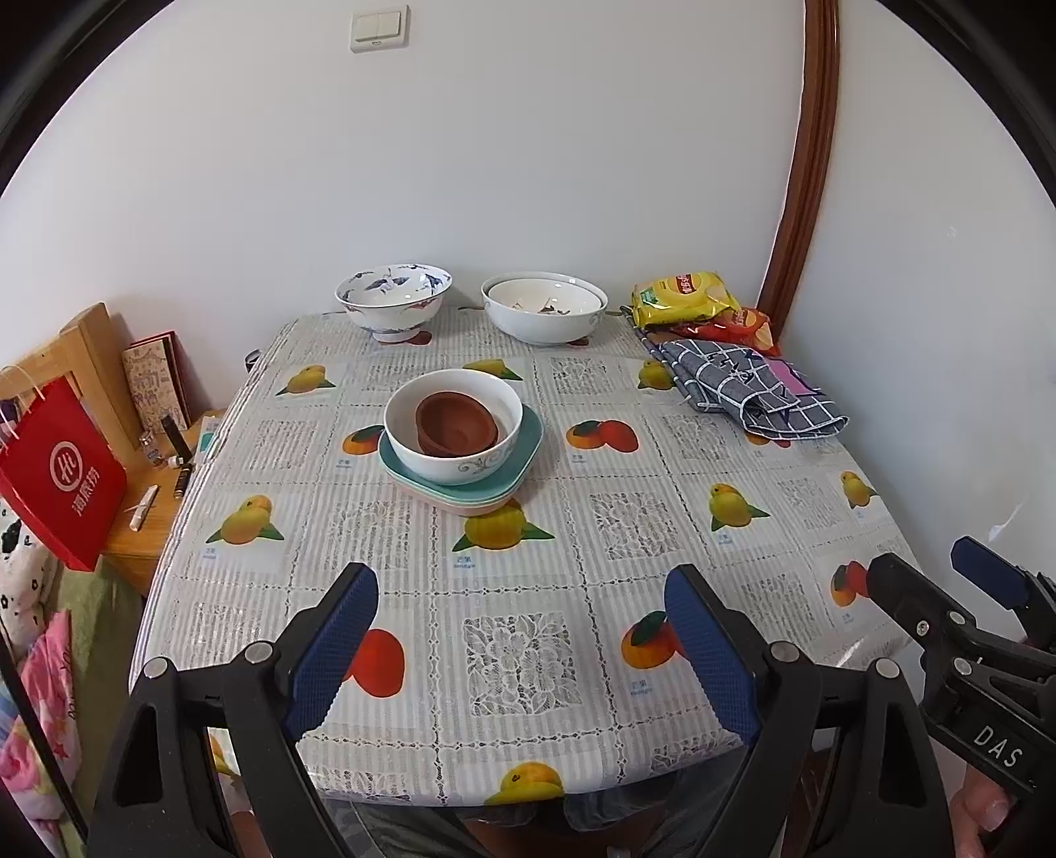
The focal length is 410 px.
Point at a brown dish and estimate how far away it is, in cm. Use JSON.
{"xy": [453, 424], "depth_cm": 35.5}
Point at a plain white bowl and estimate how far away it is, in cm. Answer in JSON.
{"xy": [515, 296], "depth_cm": 64.5}
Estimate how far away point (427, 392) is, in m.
0.377
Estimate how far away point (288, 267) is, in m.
0.577
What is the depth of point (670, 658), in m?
0.274
